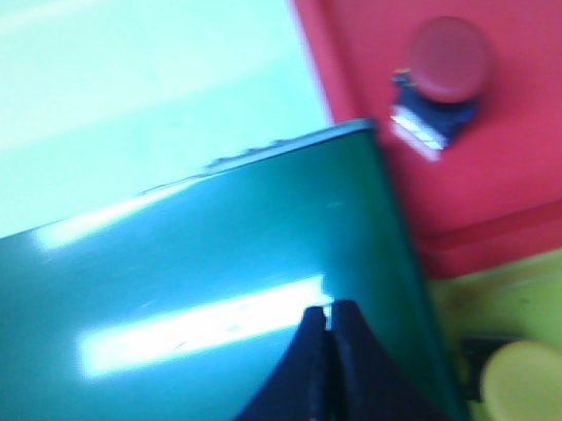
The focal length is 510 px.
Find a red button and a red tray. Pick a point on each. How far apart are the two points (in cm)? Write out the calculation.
Red button: pixel (449, 57), depth: about 22.0 cm
Red tray: pixel (555, 166), depth: about 28.3 cm
Gap in the image plane: about 8.4 cm
Depth gap = 28.3 - 22.0 = 6.3 cm
Distance = sqrt(gap in the image plane^2 + depth gap^2) = sqrt(8.4^2 + 6.3^2) = 10.5 cm
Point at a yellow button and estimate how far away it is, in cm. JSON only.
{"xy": [532, 388], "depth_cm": 19.7}
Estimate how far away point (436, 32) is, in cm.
22.2
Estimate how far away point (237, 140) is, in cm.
30.5
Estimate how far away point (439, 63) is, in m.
0.220
